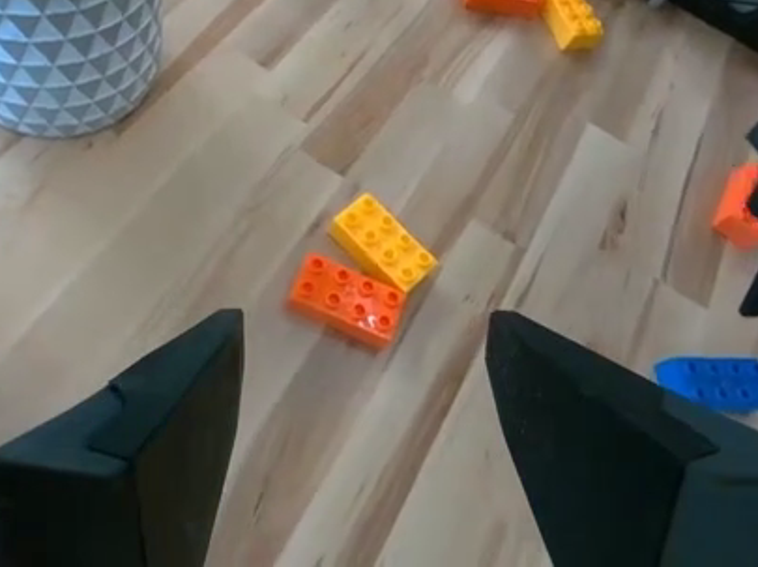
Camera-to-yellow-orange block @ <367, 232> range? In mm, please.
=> 372 millimetres
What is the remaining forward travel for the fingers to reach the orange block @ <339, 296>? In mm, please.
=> 220 millimetres
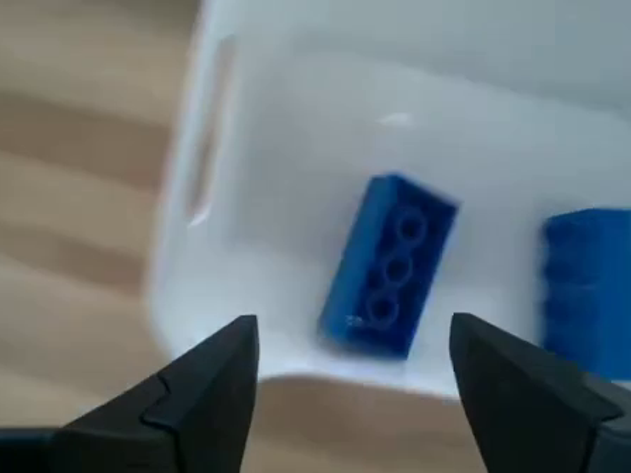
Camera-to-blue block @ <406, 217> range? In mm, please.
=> 177 millimetres
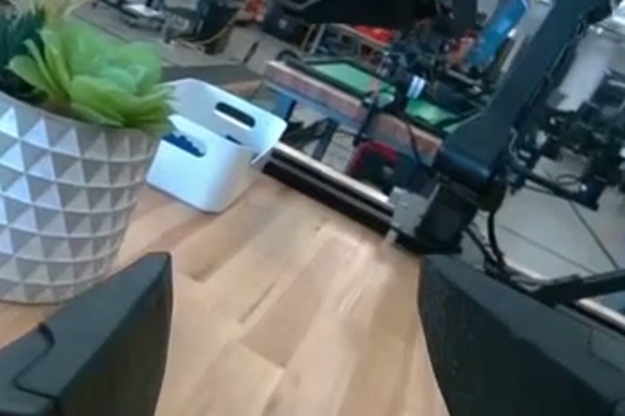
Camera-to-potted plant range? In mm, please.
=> 329 millimetres
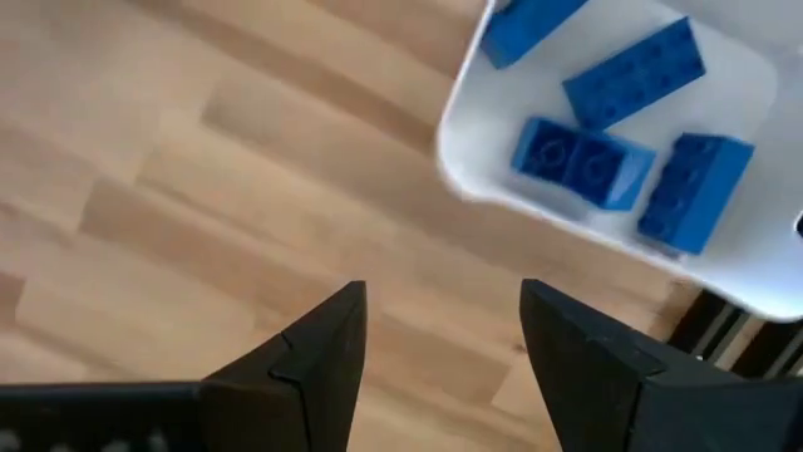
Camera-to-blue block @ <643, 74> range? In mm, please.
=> 215 millimetres
